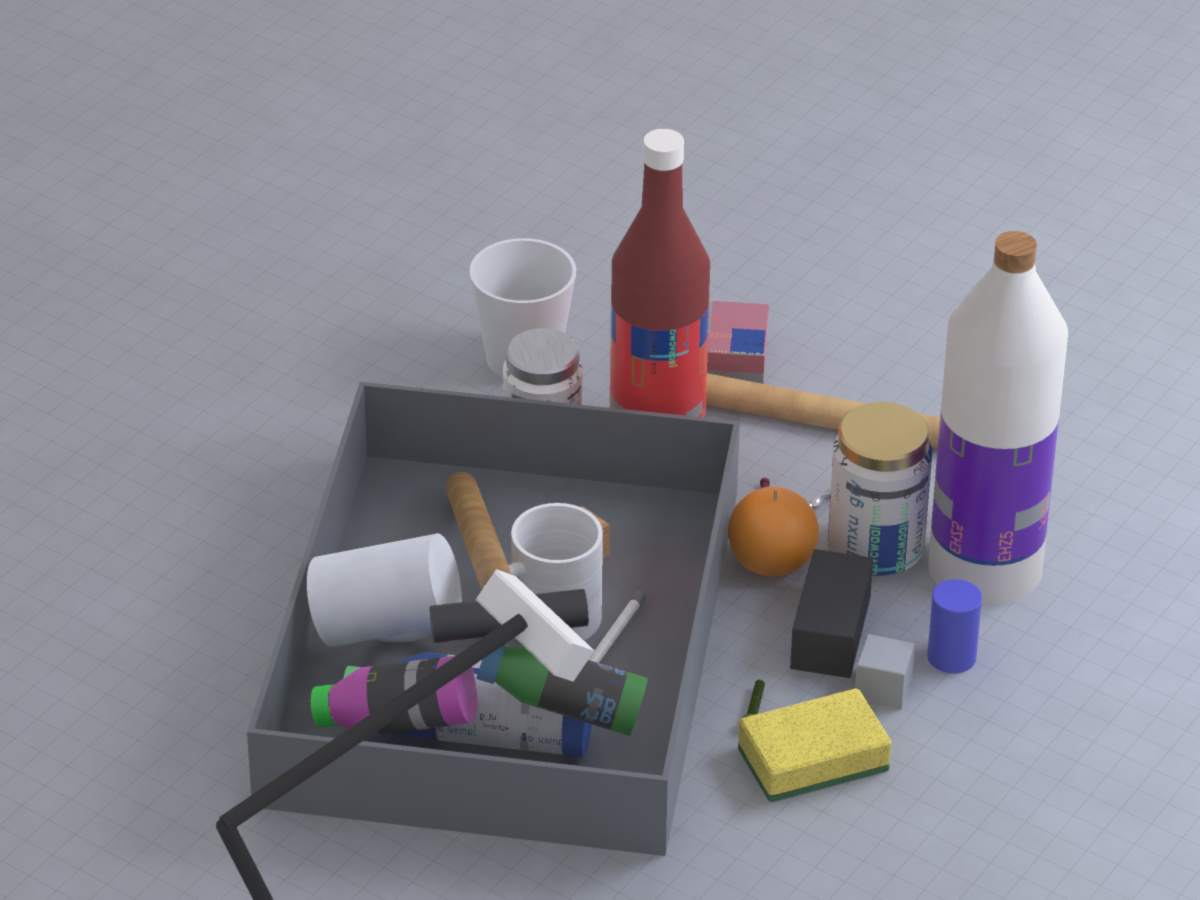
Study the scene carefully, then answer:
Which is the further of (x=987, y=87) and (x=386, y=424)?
(x=987, y=87)

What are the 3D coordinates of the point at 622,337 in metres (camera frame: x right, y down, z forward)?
(0.017, -0.087, 3.040)

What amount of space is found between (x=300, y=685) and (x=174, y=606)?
135 mm

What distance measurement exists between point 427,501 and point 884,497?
36.9 centimetres

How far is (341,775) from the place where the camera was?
2.796 metres

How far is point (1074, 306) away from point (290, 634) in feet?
2.579

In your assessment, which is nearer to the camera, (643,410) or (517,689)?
(517,689)

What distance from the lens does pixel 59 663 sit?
2.945 meters

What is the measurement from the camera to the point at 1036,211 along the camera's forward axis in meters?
3.394

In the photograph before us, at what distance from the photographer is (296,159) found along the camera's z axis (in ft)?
11.295

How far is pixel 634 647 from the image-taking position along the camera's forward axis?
296.0 cm

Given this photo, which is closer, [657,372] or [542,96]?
[657,372]

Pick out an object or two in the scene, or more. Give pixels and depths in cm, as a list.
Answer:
- bottle (388, 684): 279.7 cm

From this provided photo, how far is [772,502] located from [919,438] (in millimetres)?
123

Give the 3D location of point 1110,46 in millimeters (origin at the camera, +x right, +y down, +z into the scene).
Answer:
(465, -367, 3589)

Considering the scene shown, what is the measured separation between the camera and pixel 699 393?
121.27 inches

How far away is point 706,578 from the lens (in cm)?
291.2

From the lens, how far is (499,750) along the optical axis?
9.428ft
